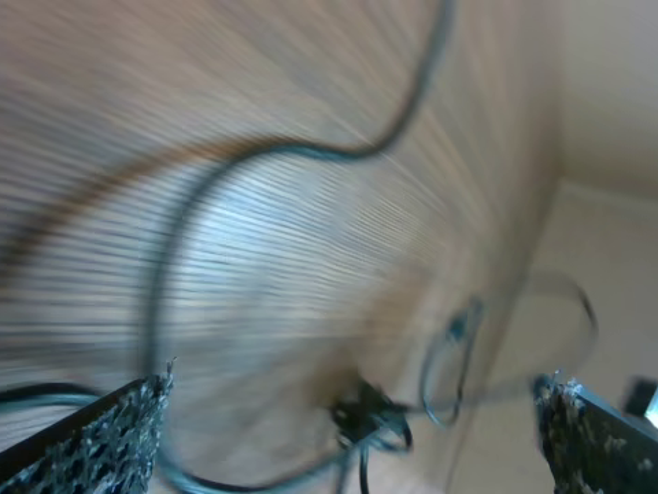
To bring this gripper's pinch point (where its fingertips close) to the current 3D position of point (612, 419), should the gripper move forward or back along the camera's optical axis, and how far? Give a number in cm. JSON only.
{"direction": "back", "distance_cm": 2.2}

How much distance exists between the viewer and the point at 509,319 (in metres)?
0.982

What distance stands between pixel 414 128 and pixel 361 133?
63mm

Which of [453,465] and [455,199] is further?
[453,465]

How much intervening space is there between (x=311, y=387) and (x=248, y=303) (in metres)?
0.096

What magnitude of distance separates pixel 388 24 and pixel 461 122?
14.2 cm

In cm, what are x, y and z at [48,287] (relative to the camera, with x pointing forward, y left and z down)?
(11.7, 7.1, 1.0)

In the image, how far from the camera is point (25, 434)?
12.4 centimetres

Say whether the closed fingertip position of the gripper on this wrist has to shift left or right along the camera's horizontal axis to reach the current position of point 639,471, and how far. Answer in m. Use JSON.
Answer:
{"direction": "right", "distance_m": 0.041}

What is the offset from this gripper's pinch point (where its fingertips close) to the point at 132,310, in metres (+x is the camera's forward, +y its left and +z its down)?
(0.045, 0.066, -0.014)

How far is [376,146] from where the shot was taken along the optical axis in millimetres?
234

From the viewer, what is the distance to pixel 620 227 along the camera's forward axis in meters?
0.935

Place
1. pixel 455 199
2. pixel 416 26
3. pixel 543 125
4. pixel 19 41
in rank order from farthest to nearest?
pixel 543 125 > pixel 455 199 > pixel 416 26 > pixel 19 41

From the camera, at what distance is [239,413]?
205 mm

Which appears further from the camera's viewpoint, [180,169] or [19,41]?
[180,169]

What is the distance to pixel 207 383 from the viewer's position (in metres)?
0.180

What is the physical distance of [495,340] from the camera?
2.920 ft

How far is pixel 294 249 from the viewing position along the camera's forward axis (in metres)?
0.201

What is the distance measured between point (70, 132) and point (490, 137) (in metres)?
0.369

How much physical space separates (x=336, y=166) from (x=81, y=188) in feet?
0.382

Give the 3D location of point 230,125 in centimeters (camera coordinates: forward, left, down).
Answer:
(14.9, 3.2, -4.0)

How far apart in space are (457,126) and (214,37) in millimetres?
233

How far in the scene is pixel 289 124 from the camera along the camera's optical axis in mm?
172

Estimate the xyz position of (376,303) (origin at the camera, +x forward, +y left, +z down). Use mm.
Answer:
(301, -33, 39)

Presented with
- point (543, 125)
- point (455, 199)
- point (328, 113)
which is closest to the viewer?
point (328, 113)

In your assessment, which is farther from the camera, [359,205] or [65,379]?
[359,205]

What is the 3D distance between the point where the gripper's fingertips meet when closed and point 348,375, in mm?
210
